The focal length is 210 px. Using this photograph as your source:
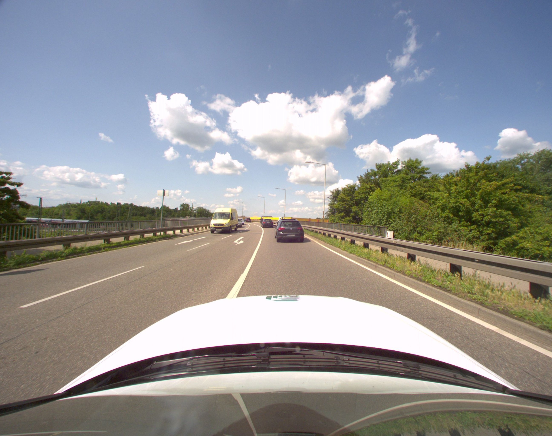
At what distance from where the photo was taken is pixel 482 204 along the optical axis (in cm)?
1118

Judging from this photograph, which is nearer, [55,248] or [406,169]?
[55,248]

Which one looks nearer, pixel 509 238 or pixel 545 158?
pixel 509 238

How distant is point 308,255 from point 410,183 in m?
20.2

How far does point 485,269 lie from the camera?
3623 millimetres

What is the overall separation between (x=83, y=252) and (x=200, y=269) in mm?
6442

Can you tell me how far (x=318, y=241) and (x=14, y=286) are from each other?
1205cm

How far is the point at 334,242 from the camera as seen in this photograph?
423 inches

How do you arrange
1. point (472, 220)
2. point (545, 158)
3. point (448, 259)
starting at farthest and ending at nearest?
point (545, 158)
point (472, 220)
point (448, 259)

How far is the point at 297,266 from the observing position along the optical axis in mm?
6510

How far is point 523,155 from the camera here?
7149 cm

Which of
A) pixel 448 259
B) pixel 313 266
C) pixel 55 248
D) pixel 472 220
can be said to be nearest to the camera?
pixel 448 259

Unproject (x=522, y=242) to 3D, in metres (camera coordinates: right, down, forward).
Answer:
(11.19, 1.18, 9.53)

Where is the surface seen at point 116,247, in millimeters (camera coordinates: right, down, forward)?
(-8254, 1527, 10427)

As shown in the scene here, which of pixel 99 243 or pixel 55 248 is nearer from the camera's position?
pixel 55 248

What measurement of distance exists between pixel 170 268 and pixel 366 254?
6288mm

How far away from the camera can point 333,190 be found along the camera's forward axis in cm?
2722

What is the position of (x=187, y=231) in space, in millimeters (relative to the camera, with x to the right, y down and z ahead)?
(-9459, 1456, 21032)

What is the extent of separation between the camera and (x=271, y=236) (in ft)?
57.3

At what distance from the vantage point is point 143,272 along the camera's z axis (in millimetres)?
5886

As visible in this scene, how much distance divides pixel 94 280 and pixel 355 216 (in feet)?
75.3

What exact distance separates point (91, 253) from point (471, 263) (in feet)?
41.7

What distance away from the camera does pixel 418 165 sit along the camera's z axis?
23826mm
